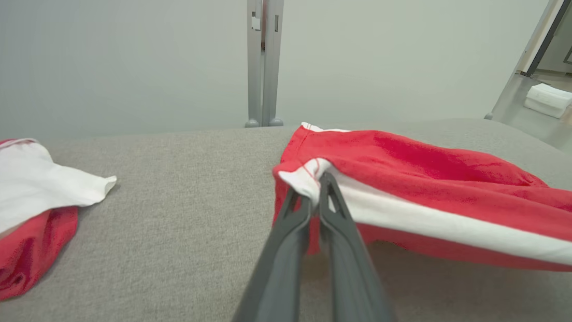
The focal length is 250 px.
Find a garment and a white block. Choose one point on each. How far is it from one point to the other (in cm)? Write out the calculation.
Garment: at (31, 190), depth ≈ 19.3 cm
White block: at (549, 99), depth ≈ 209.1 cm
Offset in the image plane ≈ 239.1 cm
Depth offset = 209.1 − 19.3 = 189.8 cm
Straight-line distance = √(offset in the image plane² + depth offset²) = √(239.1² + 189.8²) = 305.3 cm
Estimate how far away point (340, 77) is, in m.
0.718
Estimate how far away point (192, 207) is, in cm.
23.6
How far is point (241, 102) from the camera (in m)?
0.658
